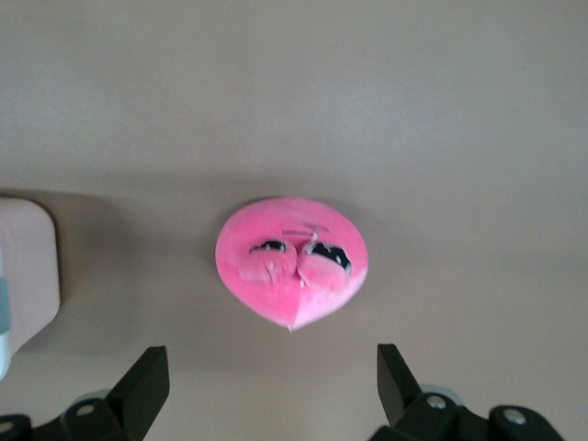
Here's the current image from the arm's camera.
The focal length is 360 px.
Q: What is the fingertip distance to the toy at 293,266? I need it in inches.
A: 7 in
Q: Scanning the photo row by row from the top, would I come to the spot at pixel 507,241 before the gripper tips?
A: yes
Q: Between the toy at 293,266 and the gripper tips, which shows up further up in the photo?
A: the toy at 293,266
